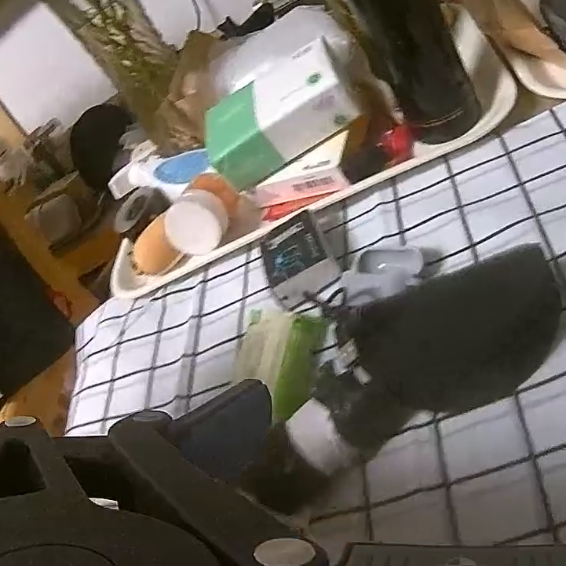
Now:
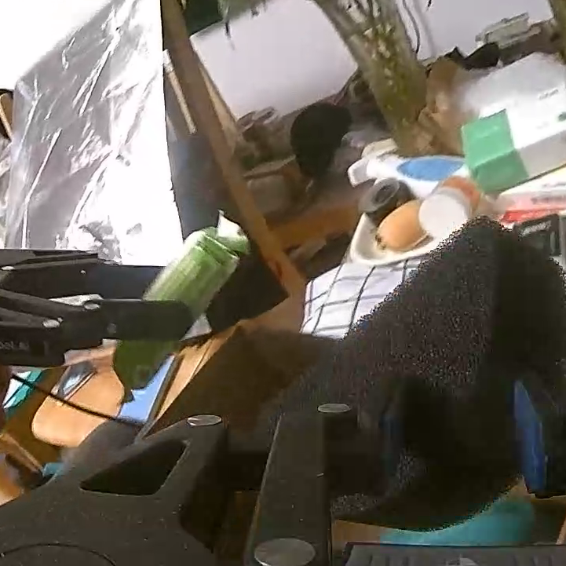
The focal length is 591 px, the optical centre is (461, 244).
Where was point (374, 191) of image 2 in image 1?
[128, 206]
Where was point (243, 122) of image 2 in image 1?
[31, 139]
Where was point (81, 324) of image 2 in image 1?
moved
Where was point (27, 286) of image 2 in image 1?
out of view
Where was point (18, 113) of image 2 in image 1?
out of view
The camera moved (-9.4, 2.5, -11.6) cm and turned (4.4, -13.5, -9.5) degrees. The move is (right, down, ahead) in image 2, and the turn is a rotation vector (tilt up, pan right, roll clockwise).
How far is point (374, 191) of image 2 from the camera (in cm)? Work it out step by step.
Same point in image 1: (128, 206)
Lens distortion: too large to triangulate
Estimated depth ≈ 73.1 cm
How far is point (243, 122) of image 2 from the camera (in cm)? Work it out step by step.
Same point in image 1: (31, 139)
Lens distortion: too large to triangulate
Estimated depth ≈ 126.6 cm
